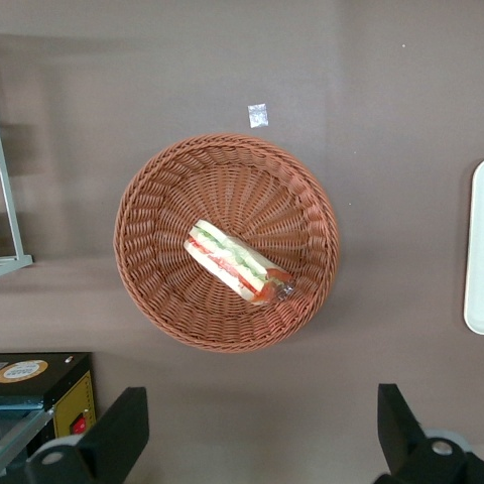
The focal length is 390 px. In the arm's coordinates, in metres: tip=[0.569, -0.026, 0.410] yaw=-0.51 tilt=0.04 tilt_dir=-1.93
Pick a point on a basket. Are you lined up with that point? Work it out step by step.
Basket: at (238, 182)
Spot straight below the gripper: (277, 228)
Offset right in the picture ~ -0.052 m
Offset up in the picture ~ 0.065 m
Picture right, in the arm's axes = (cos(yaw), sin(yaw)) = (cos(-0.51), sin(-0.51)) = (0.873, -0.488)
Picture up, in the arm's axes = (-sin(yaw), cos(yaw)) = (0.488, 0.873)
Move = offset right * picture right + offset up * picture up = -0.052 * (0.873, -0.488) + 0.065 * (0.488, 0.873) = (-0.014, 0.082) m
Goal = tip + move = (0.569, -0.026) + (-0.014, 0.082) = (0.555, 0.056) m
Distance to move = sqrt((-0.014)**2 + 0.082**2) = 0.083 m
Lined up (within 0.02 m)? 0.083 >= 0.02, so no
